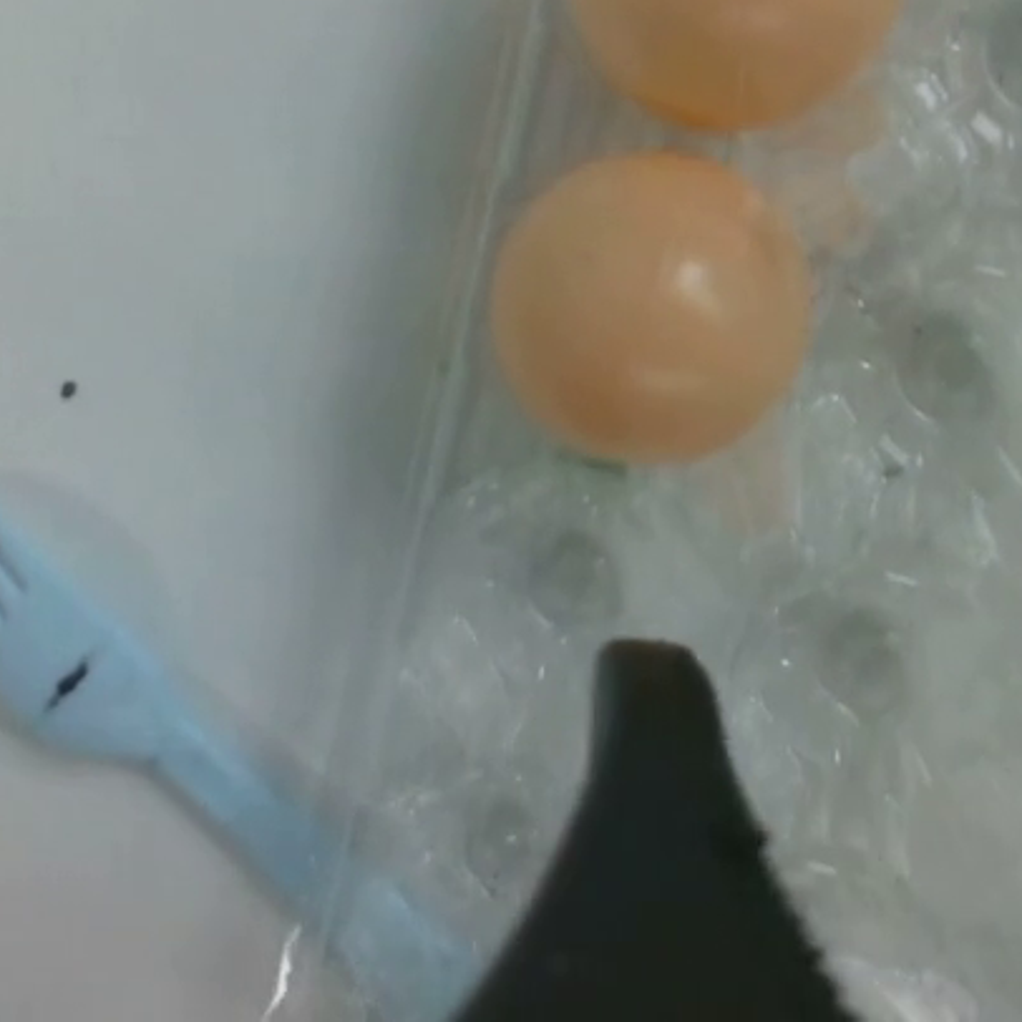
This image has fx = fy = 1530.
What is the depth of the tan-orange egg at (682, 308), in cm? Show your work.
Actual size ≈ 4.2 cm
Opposite edges: (492, 308), (809, 308)
Apparent size = 809 − 492 = 317 px
Depth = focal length × actual size / apparent size = 1530 × 4.2 / 317 = 20.3 cm
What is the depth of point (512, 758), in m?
0.26
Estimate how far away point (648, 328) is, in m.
0.19
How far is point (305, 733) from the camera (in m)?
0.27
